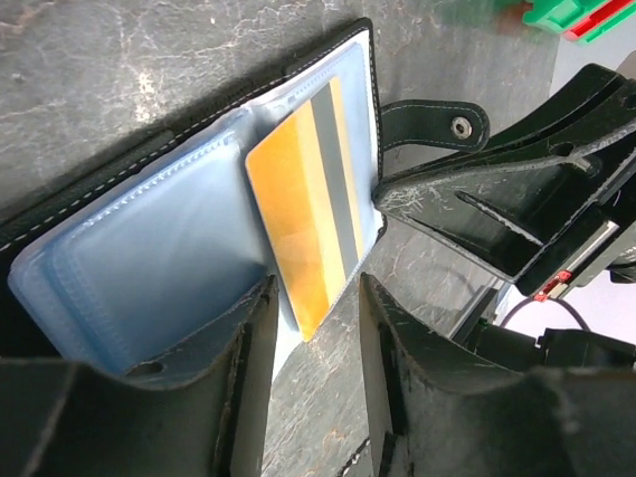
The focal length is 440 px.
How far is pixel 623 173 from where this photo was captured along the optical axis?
0.180m

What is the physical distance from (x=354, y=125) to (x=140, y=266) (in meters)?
0.101

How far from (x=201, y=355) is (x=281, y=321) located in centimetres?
7.6

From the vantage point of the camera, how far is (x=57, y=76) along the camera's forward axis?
85mm

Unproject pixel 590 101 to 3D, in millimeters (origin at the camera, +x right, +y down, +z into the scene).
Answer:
(120, -60, 188)

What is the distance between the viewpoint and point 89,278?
91 millimetres

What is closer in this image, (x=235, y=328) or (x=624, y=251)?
(x=235, y=328)

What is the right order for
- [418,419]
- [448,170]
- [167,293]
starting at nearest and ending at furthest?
1. [418,419]
2. [167,293]
3. [448,170]

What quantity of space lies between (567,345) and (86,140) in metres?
0.444

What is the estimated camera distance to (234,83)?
0.402 ft

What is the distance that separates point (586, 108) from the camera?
187 millimetres

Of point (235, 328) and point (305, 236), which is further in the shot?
point (305, 236)

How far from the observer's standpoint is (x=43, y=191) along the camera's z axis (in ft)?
0.287

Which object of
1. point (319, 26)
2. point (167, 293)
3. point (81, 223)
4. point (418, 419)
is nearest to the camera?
point (418, 419)

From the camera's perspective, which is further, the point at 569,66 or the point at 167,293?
the point at 569,66

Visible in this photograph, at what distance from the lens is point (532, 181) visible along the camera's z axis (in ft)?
0.633

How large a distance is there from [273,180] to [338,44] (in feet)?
0.184

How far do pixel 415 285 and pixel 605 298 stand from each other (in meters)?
0.531

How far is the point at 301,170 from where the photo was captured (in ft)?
0.465

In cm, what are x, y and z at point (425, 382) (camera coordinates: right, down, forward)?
(1.5, 2.0, 6.2)

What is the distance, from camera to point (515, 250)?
8.22 inches

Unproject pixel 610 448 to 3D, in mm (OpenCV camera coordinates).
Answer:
(20, 14, 30)

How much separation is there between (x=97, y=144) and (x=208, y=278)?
0.146 feet
